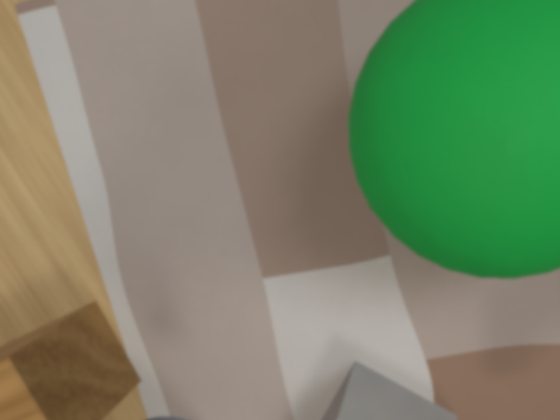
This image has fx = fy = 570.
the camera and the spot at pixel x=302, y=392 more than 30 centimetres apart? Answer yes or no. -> No
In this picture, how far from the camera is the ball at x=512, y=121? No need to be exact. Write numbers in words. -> Nine centimetres
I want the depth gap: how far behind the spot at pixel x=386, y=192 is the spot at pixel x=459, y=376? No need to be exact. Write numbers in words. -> Six centimetres
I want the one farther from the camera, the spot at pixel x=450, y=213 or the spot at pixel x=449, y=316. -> The spot at pixel x=449, y=316
